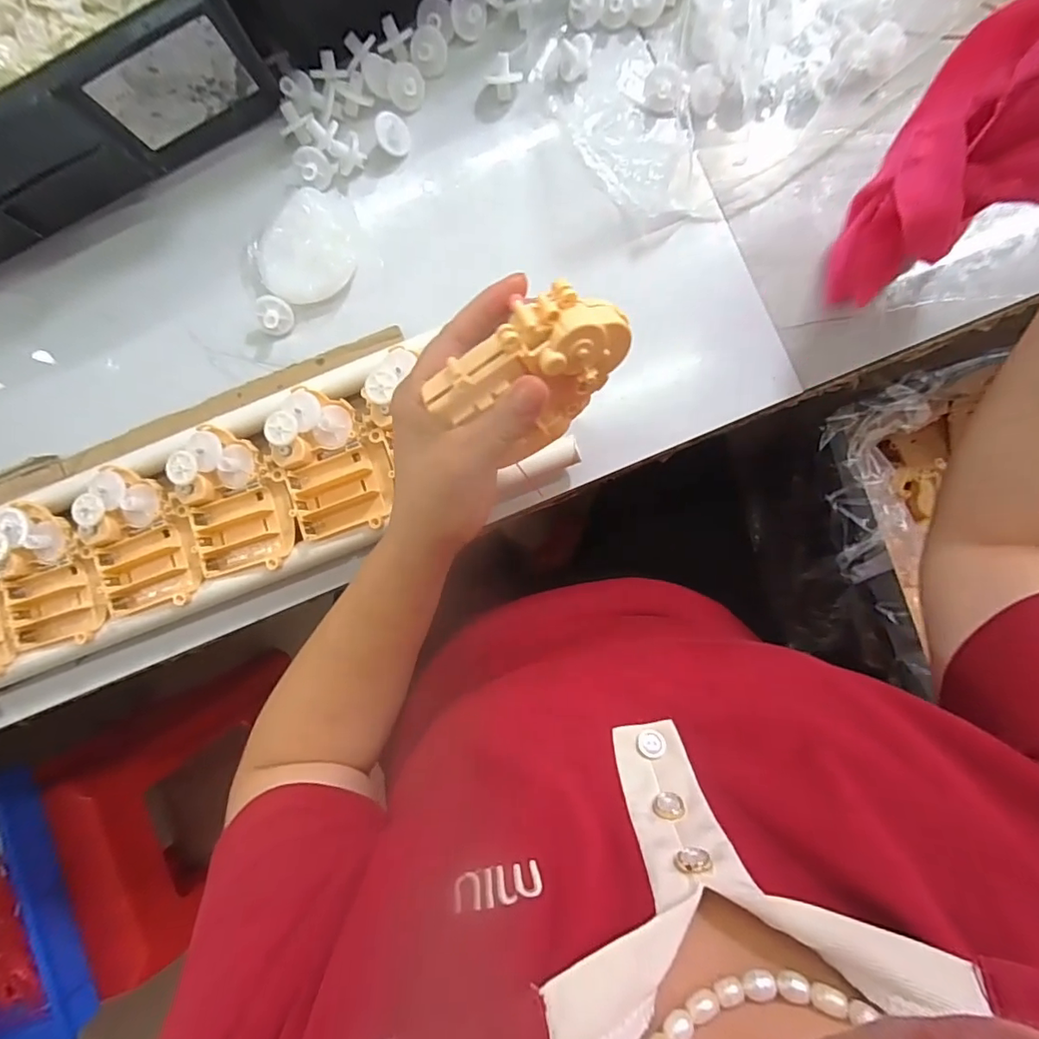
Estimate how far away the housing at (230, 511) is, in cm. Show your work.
Endpoints: (209, 424), (264, 567)
Physical size ≈ 10.5 cm
Apparent size = √((264 − 209)² + (567 − 424)²) = 153 px
Focal length ≈ 540 px
Distance = focal length × physical size / apparent size = 540 × 10.5 / 153 = 37.1 cm
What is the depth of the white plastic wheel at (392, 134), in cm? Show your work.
Endpoints: (391, 111), (391, 157)
Physical size ≈ 3.3 cm
Apparent size = 157 − 111 = 46 px
Distance = focal length × physical size / apparent size = 540 × 3.3 / 46 = 38.7 cm
